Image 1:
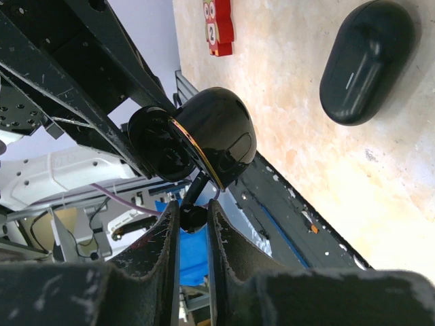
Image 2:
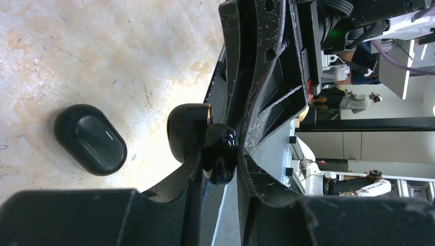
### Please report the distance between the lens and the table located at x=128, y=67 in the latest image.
23.1 cm.

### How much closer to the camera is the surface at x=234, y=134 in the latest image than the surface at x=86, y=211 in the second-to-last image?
67.9 cm.

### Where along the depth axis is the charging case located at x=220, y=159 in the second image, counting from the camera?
12.9 cm.

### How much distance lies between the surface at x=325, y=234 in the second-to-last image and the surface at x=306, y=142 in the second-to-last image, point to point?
8.0 cm.

